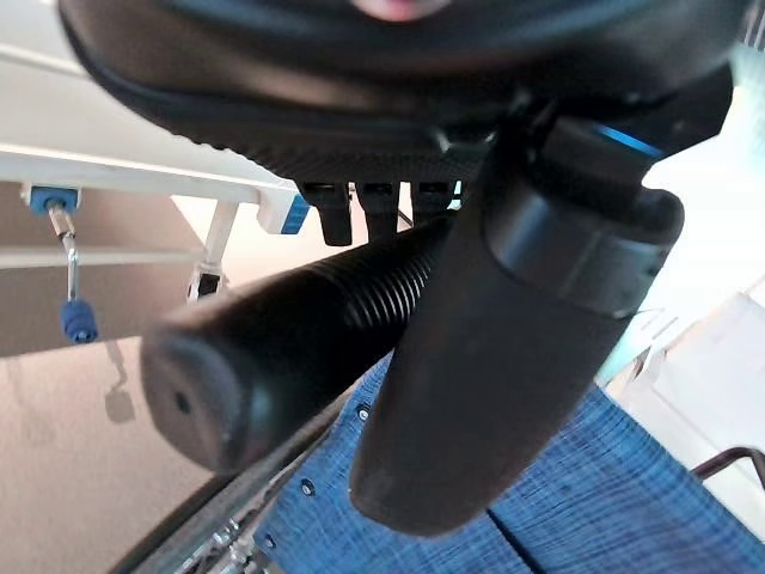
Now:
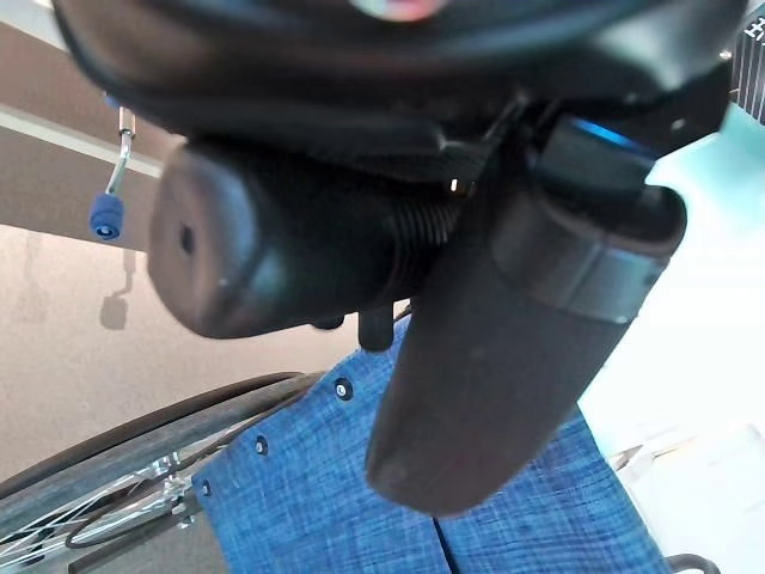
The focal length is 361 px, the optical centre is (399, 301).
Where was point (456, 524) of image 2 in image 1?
[504, 504]
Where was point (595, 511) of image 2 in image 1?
[621, 453]
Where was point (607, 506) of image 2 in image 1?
[630, 445]
